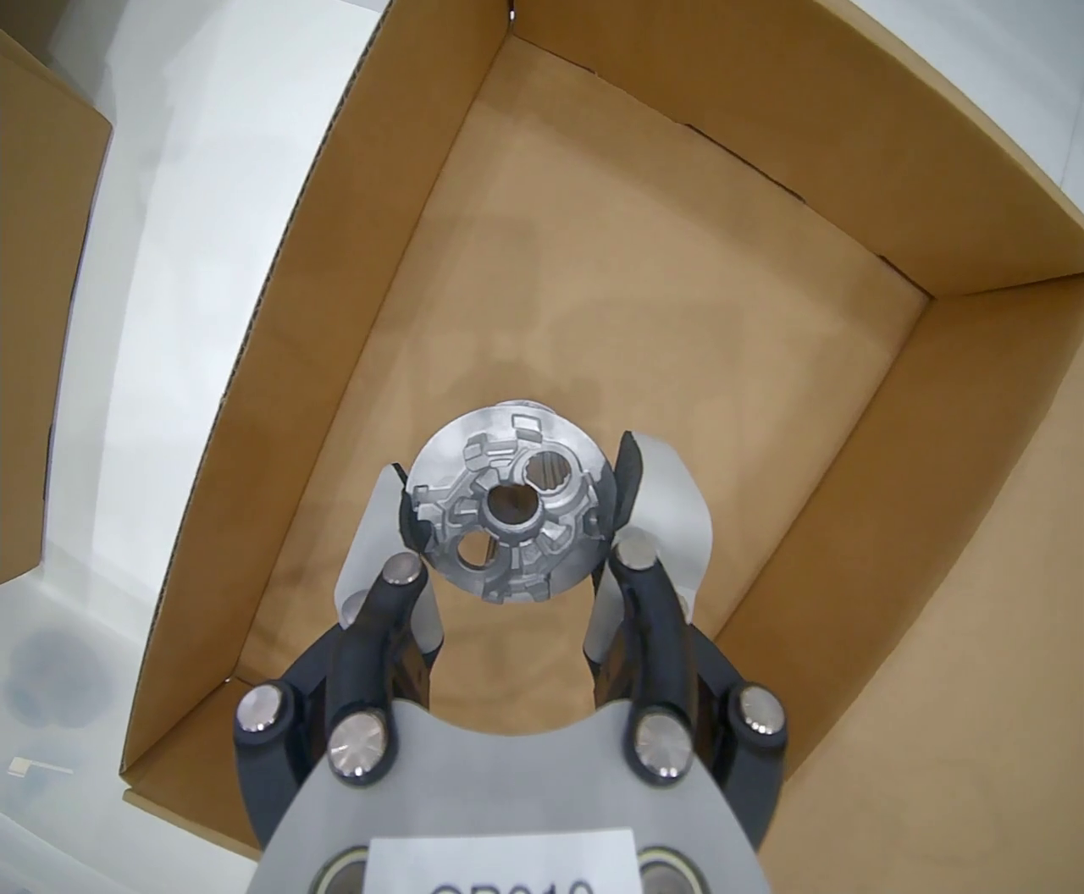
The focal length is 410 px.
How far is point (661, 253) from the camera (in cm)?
16.0
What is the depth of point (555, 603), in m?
0.188
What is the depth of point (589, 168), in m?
0.153
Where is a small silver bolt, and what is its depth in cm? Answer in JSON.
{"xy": [257, 712], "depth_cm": 6.6}
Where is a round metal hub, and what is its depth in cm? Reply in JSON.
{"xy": [510, 473], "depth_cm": 10.5}
